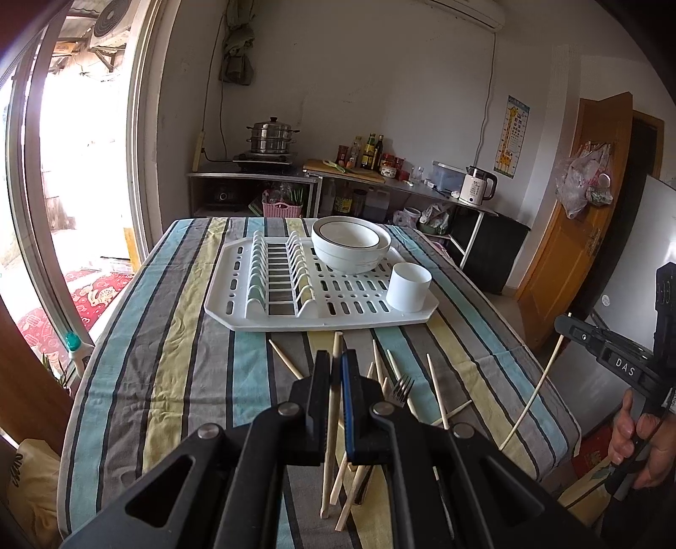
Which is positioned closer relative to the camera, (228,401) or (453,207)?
(228,401)

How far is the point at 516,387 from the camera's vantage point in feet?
1.069

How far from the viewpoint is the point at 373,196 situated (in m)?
1.624

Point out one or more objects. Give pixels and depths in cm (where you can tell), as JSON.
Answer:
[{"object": "pale wooden chopstick", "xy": [333, 400]}, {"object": "metal fork", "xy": [400, 391], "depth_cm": 30.4}, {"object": "white cylindrical plastic cup", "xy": [408, 286], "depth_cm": 39.9}, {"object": "striped tablecloth", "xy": [169, 358], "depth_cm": 28.2}, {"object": "white slotted plastic drying rack", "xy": [236, 304], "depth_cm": 37.7}]

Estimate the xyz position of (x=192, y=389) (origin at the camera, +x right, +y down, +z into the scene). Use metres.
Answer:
(-0.165, 0.116, 0.255)

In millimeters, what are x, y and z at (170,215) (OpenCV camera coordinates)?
(-848, -391, 1114)

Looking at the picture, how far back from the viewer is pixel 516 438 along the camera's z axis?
0.248m

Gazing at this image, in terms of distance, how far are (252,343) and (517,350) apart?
1.535ft

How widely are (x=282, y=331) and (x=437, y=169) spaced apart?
163.9 centimetres

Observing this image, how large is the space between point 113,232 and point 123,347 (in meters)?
1.298

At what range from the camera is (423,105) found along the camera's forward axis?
1.368 metres

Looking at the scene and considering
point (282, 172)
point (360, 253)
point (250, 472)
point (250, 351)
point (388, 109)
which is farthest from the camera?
point (388, 109)

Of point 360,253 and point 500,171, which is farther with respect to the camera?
point 500,171

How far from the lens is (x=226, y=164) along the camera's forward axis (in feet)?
4.377

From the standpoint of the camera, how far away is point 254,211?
1370 mm

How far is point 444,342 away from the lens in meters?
0.396

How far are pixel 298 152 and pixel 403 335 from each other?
157.3cm

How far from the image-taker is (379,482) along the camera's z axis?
207 mm
